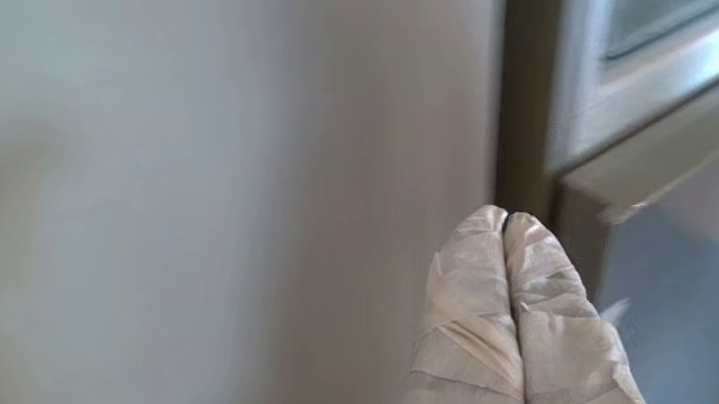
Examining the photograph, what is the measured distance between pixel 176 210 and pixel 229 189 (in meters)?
0.027

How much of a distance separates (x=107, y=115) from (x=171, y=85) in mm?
29

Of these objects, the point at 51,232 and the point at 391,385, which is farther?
the point at 391,385

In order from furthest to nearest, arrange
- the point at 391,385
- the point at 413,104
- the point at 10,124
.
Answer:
the point at 391,385 → the point at 413,104 → the point at 10,124

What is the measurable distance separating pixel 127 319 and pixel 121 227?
0.058 metres

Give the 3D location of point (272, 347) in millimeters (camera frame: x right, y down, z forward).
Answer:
(-55, 93, 421)

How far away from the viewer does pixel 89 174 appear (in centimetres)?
31.1

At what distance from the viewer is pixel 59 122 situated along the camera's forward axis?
0.964 feet

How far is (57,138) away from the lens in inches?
11.71

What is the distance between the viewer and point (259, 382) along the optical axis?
1.434 feet

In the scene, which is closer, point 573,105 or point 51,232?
point 51,232

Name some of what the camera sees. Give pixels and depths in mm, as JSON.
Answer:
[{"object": "pale cabinet panel", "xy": [100, 203], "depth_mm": 321}]

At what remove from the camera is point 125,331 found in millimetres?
366

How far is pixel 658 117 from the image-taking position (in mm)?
515

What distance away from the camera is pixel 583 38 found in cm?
40.6

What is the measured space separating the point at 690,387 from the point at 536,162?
558 millimetres

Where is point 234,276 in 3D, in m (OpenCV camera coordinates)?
(-0.069, 0.042, 0.376)

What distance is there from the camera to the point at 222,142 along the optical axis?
32.5 centimetres
